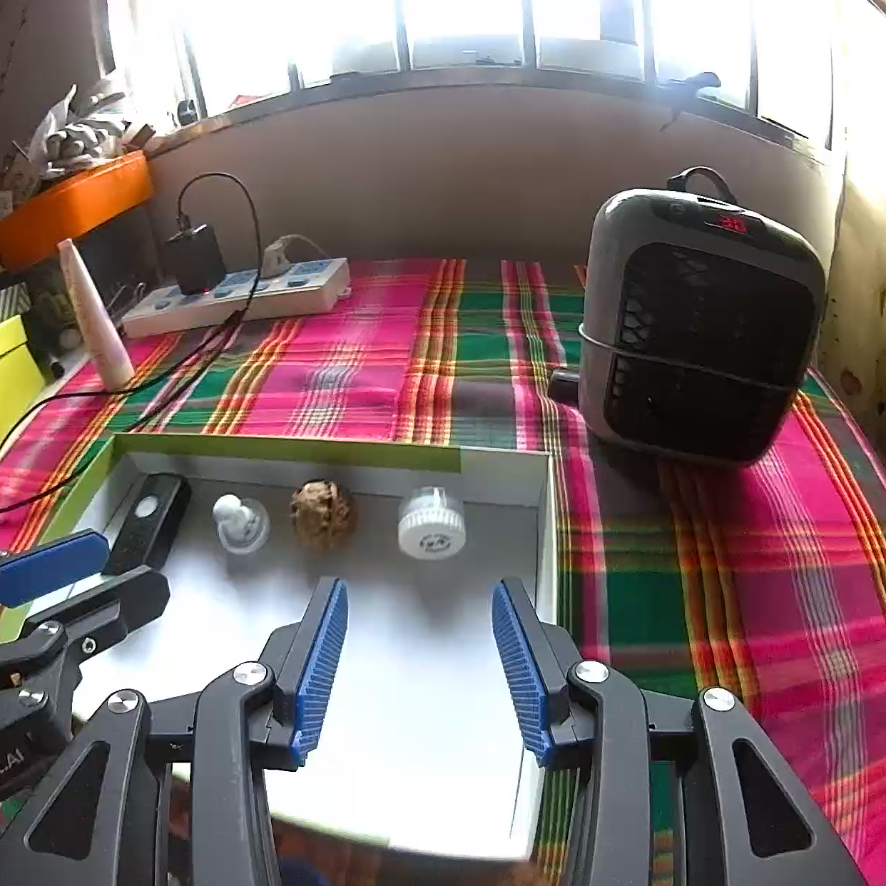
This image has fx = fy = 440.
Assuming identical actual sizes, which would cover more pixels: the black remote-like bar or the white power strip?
The black remote-like bar.
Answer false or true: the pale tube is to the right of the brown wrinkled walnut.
False.
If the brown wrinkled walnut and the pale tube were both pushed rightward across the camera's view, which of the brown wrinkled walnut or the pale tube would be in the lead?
The brown wrinkled walnut.
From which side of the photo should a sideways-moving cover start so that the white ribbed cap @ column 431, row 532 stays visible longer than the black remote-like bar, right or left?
Left.
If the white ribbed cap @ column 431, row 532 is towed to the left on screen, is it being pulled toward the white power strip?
Yes.
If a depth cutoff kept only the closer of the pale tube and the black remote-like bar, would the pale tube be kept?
No.
